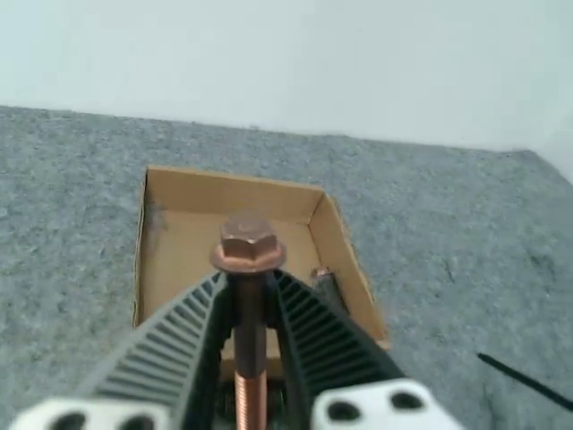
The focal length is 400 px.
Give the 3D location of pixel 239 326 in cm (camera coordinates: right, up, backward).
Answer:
(-1.5, -3.4, -12.6)

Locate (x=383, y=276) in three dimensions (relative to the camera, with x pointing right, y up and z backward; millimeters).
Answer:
(99, -59, -413)

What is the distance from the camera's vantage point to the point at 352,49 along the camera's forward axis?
1.665 feet

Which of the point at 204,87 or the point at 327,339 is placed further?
the point at 204,87

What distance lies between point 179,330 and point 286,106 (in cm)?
47.8

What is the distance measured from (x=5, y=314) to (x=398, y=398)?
0.926 ft

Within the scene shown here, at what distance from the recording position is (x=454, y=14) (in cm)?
51.0

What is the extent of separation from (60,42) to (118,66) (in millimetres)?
58

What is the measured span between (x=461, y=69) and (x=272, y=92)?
277 millimetres

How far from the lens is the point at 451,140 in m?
0.675

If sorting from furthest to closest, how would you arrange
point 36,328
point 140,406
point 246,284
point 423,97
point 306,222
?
point 423,97
point 306,222
point 36,328
point 246,284
point 140,406

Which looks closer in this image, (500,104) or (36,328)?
(36,328)

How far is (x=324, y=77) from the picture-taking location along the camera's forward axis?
525 mm

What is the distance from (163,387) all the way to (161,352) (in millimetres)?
11

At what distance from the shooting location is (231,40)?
0.457 m

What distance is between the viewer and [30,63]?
416 millimetres

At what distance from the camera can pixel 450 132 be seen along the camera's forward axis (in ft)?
2.169

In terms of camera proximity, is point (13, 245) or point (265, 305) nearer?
point (265, 305)

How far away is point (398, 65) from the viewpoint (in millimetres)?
544

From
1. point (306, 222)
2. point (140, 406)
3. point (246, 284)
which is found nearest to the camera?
point (140, 406)

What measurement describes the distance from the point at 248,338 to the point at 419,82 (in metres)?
0.539

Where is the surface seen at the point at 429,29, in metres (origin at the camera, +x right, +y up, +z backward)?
(0.180, 0.241, -0.516)

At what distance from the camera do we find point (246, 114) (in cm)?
53.1
